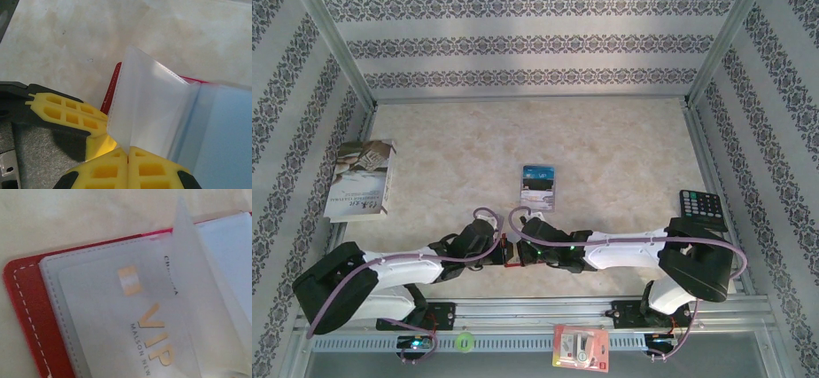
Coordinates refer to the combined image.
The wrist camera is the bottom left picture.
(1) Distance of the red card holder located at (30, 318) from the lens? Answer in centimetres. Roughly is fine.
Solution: About 9 cm.
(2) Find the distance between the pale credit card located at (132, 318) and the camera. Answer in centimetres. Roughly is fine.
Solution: About 11 cm.
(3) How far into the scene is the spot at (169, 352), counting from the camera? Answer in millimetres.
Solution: Its depth is about 113 mm.
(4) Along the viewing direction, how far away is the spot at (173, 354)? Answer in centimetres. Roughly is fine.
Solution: It's roughly 11 cm from the lens.
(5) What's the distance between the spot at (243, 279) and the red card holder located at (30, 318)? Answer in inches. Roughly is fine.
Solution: That's roughly 4 in.
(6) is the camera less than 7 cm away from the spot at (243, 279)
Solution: No.
